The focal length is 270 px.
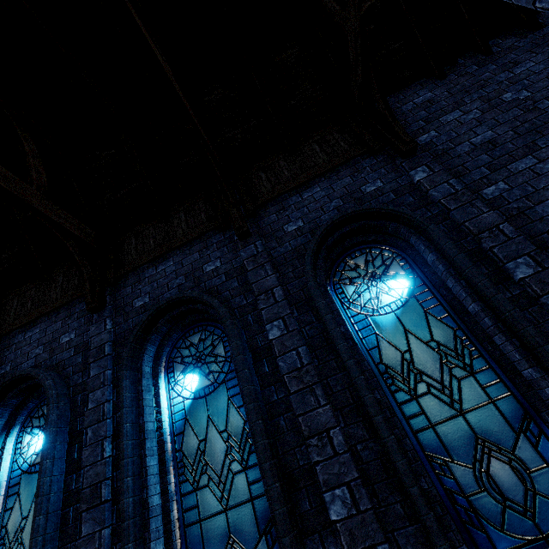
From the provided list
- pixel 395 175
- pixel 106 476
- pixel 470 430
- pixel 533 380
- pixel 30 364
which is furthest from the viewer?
pixel 30 364

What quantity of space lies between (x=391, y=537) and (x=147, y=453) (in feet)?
9.46

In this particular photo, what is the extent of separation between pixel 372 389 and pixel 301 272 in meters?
1.84

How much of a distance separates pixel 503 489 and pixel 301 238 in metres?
3.70

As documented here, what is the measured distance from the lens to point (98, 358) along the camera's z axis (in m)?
4.48

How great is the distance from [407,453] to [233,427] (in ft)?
7.15

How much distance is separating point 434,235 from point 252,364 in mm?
2917

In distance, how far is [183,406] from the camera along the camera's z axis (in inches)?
163

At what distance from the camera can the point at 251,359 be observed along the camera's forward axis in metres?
3.74

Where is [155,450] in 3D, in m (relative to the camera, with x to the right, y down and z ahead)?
(-1.58, 2.34, 3.65)

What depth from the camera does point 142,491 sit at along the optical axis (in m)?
3.31

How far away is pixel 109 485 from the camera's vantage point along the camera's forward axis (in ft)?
11.4

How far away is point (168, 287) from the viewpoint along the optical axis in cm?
484

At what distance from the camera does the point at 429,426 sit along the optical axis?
10.3ft

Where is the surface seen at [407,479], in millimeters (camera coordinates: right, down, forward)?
(1200, 1840, 2469)

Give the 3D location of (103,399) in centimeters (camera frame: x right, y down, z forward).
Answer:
(-254, 186, 408)

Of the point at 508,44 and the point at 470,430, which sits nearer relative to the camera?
the point at 470,430

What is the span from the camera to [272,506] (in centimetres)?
271

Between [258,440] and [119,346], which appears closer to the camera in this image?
[258,440]

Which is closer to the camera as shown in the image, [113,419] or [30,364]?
[113,419]

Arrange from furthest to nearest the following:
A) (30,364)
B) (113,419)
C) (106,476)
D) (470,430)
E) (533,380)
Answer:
(30,364)
(113,419)
(106,476)
(470,430)
(533,380)

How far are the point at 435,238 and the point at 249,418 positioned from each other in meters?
3.25

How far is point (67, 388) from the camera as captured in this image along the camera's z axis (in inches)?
176
